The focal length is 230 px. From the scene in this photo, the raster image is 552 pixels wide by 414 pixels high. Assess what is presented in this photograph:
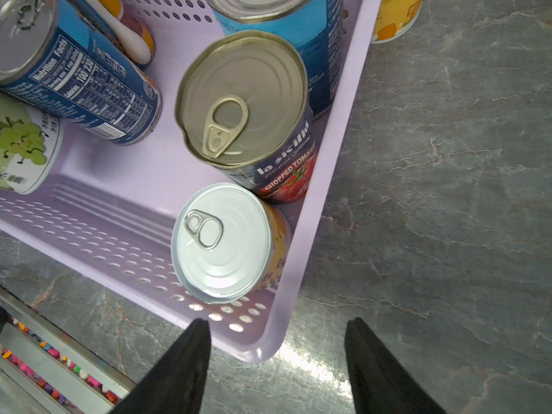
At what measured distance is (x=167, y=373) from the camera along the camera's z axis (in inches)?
2.62

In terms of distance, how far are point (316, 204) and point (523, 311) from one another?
0.568ft

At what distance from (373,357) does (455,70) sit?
240 millimetres

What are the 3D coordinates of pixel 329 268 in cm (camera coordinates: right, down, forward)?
(4.6, 4.9, 20.0)

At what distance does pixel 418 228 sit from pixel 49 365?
38.8cm

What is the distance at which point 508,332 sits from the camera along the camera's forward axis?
6.59 inches

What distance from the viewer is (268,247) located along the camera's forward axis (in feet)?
0.479

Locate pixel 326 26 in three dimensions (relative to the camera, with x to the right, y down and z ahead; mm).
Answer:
(30, -101, 137)

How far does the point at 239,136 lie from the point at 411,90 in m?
0.180

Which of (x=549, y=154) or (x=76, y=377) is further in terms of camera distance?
(x=76, y=377)

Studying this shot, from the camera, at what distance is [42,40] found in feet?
0.528

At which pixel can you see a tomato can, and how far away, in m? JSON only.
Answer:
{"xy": [243, 92], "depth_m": 0.122}

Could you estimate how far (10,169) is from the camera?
0.192 m

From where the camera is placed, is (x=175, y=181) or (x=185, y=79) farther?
(x=175, y=181)

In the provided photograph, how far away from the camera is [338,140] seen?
132 mm

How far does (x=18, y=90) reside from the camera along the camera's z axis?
0.568 ft

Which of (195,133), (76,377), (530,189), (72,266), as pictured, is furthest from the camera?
(76,377)

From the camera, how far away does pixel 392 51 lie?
21.9cm
